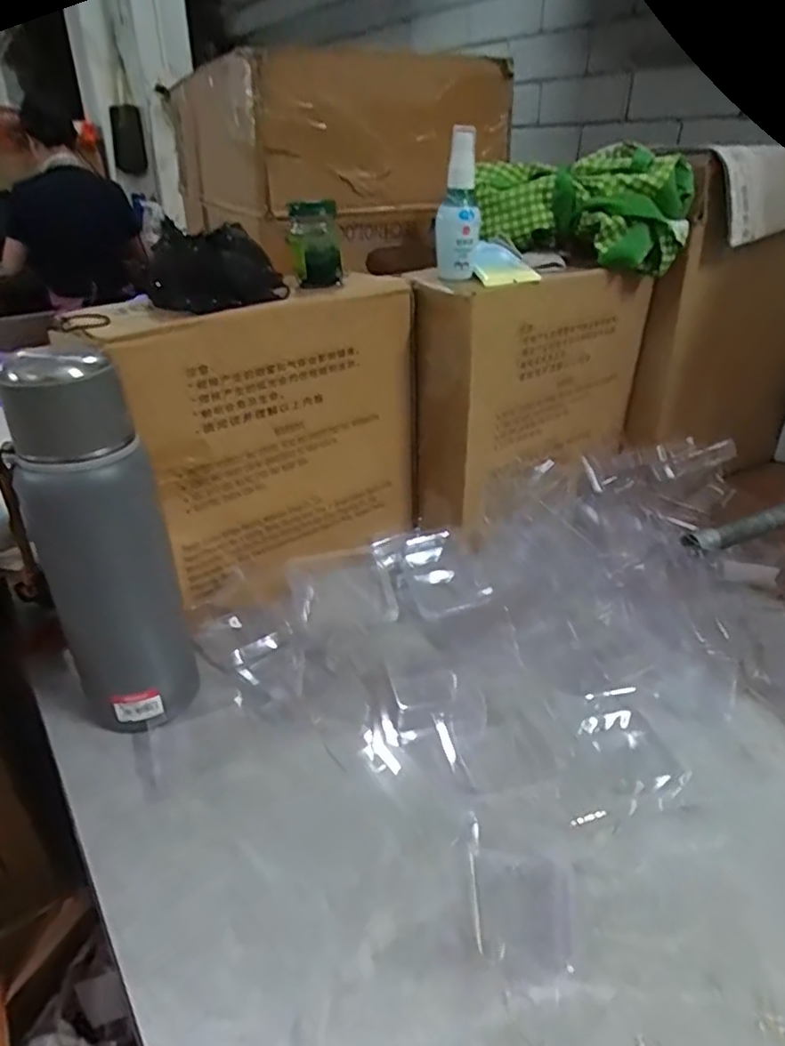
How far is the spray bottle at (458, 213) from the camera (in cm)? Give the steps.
Edge pixels: (458, 124), (458, 281)
Physical size: about 14.0 cm
Apparent size = 281 - 124 = 157 px
Focal length: about 630 px
Depth = focal length * physical size / apparent size = 630 * 14.0 / 157 = 56.2 cm
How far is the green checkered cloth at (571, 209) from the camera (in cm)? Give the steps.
Edge pixels: (476, 184), (690, 216)
Physical size: about 22.0 cm
Apparent size = sqrt((690 - 476)^2 + (216 - 184)^2) = 216 px
Depth = focal length * physical size / apparent size = 630 * 22.0 / 216 = 64.2 cm
